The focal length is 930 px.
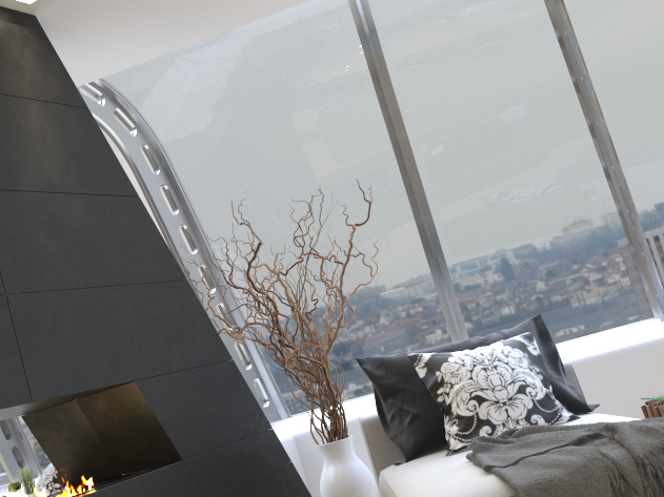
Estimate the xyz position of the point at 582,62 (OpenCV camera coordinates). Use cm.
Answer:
(156, -116, 601)

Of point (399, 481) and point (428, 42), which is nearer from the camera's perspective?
point (399, 481)

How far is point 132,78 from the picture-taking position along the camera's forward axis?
6005 mm

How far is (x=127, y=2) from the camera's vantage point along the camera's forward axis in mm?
4402

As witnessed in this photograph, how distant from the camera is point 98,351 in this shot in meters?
3.90

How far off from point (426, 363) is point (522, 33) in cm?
251

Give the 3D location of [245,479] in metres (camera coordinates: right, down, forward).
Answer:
(-0.42, 1.13, 4.52)

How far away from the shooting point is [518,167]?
621 centimetres

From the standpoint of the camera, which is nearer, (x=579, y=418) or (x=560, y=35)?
(x=579, y=418)

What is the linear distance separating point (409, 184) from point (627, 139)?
1.38 metres

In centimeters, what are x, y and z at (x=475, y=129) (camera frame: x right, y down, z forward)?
(92, -77, 617)

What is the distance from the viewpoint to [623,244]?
6259mm

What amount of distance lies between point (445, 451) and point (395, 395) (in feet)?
1.36

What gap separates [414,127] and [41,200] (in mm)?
2963

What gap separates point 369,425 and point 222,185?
217cm

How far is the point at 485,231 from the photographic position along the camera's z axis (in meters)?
6.30

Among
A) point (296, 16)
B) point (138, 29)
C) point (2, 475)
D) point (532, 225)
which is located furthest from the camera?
point (532, 225)

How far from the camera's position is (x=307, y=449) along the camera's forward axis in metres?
6.10

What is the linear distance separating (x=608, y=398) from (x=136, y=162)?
3.34m

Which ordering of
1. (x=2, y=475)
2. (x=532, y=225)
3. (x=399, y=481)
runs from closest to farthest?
1. (x=2, y=475)
2. (x=399, y=481)
3. (x=532, y=225)

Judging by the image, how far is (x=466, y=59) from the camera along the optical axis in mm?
6089

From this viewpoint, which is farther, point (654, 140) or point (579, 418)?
point (654, 140)

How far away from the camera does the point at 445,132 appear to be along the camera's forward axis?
6188 mm
